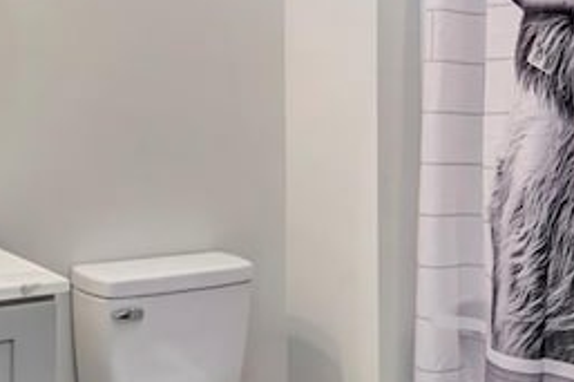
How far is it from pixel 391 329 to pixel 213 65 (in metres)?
0.82

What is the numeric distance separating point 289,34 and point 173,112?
1.42 feet

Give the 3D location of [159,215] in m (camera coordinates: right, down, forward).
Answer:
(-0.33, 0.06, 2.02)

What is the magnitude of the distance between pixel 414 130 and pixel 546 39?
1.38 feet

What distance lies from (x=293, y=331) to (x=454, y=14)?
98cm

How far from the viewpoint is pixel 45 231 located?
5.98ft

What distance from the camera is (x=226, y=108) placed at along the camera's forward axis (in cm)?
213

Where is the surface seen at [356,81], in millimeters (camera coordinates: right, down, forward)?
(172, -281, 2013)

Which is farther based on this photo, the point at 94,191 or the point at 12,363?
the point at 94,191

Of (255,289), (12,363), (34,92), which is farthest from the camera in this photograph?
(255,289)

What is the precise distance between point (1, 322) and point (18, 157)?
0.63 metres

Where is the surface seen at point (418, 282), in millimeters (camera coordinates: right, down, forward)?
(314, 218, 1987)

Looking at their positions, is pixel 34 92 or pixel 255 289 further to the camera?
pixel 255 289

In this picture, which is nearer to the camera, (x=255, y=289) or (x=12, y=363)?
(x=12, y=363)

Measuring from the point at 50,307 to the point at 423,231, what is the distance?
38.8 inches

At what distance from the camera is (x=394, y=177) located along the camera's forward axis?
2020 mm

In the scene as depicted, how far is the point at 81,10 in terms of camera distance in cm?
184

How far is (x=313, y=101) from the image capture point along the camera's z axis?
2.16 m

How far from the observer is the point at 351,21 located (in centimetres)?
201

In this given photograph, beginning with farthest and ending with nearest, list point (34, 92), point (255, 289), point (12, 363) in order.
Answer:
point (255, 289), point (34, 92), point (12, 363)

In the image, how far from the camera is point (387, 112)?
1987mm

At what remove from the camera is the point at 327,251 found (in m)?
2.16

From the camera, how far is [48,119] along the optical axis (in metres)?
1.81
